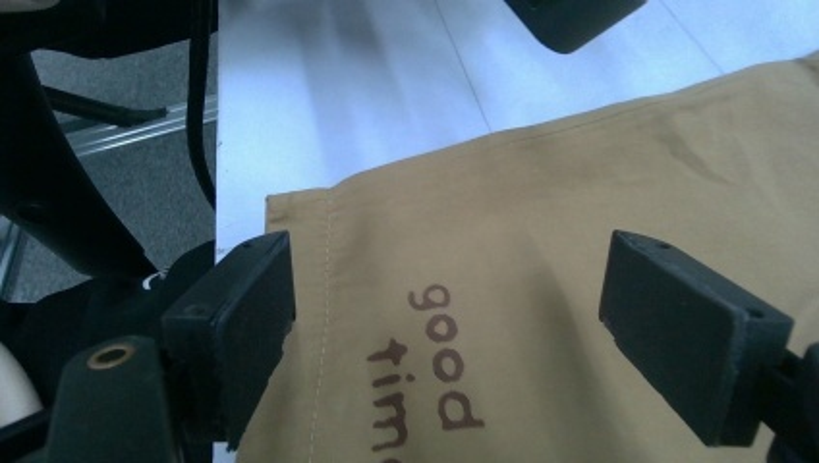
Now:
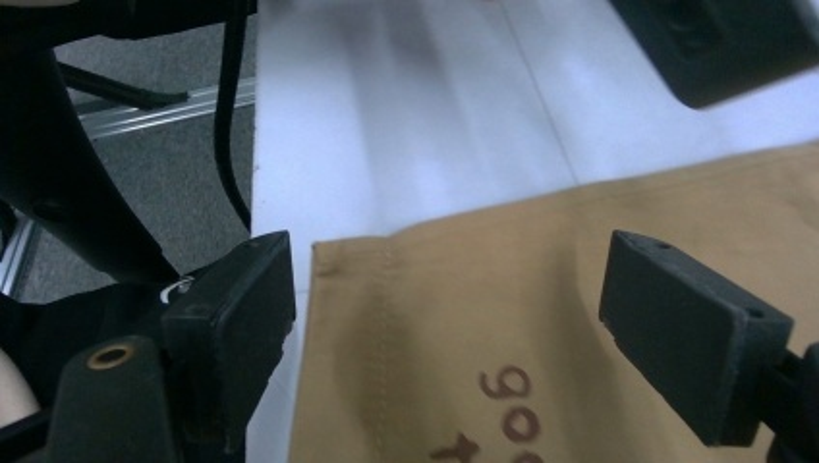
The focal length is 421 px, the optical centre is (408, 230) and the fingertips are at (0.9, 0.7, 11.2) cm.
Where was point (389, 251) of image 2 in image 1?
[331, 199]
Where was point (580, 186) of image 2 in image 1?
[490, 134]
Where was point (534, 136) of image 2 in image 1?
[455, 96]
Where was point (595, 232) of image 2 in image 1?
[502, 171]
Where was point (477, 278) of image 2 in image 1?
[405, 215]
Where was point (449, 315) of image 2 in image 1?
[382, 247]
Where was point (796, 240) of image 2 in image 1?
[663, 168]
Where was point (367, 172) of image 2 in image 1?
[315, 137]
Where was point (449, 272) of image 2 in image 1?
[381, 212]
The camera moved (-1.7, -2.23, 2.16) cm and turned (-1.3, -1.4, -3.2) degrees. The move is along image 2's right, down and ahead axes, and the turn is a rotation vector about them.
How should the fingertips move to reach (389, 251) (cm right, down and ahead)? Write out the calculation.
Same point in image 1: (331, 199)
Lens distortion: small
Corrected for the turn = (331, 199) rotated by (1.3, 1.4, 3.2) degrees = (344, 186)
Shift in y = 186 - 251 = -65 px
Pixels from centre = 186 - 230 = -44 px
Depth = (focal length × move down - pixels from centre × move ahead) / shift = (421 × (-2.23) - (-44) × 2.16) / (-65) = (-938.83 - (-95.04)) / (-65) = -843.79 / (-65) = 13.0 cm
Right of the camera = (x - centre x) × depth / focal length = (389 - 408) × 13.0 / 421 = -0.6 cm
Down from the camera = (y - centre y) × depth / focal length = (251 - 230) × 13.0 / 421 = 0.6 cm
Offset = (right, down, depth) - fingertips = (-0.6, 0.6, 13.0) - (0.9, 0.7, 11.2) = (-1.5, -0.1, 1.8) cm
Between the fingers? no
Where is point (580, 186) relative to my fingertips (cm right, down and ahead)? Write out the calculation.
Same point in image 1: (490, 134)
Lens distortion: small
Corrected for the turn = (490, 134) rotated by (1.3, 1.4, 3.2) degrees = (507, 128)
Shift in x = 507 - 580 = -73 px
Pixels from centre = 507 - 408 = 99 px
Depth = (focal length × move right - pixels from centre × move ahead) / shift = (421 × (-1.7) - 99 × 2.16) / (-73) = (-715.7 - 213.84) / (-73) = -929.54 / (-73) = 12.7 cm
Right of the camera = (x - centre x) × depth / focal length = (580 - 408) × 12.7 / 421 = 5.2 cm
Down from the camera = (y - centre y) × depth / focal length = (186 - 230) × 12.7 / 421 = -1.3 cm
Offset = (right, down, depth) - fingertips = (5.2, -1.3, 12.7) - (0.9, 0.7, 11.2) = (4.3, -2.0, 1.5) cm
Between the fingers? no
